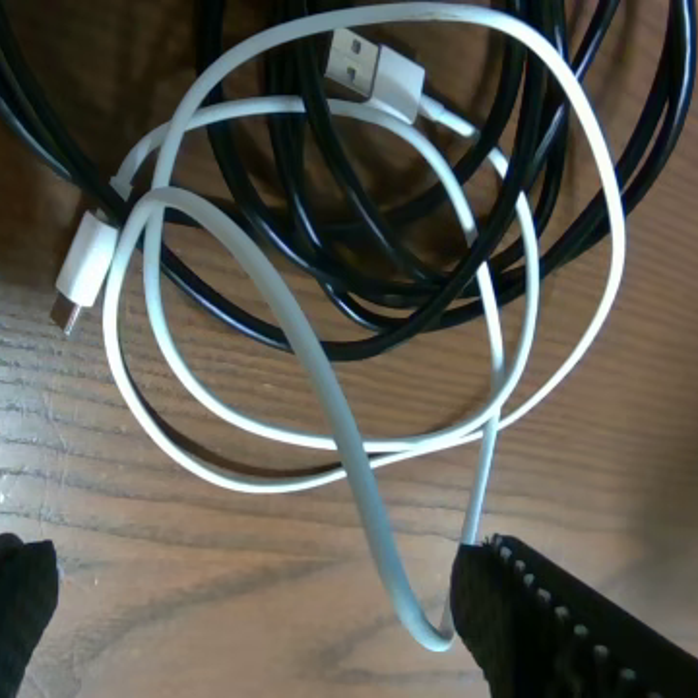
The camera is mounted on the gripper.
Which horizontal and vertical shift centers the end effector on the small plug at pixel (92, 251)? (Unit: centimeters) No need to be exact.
3 left, 4 up

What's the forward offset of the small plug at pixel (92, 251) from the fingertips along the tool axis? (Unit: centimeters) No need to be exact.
4

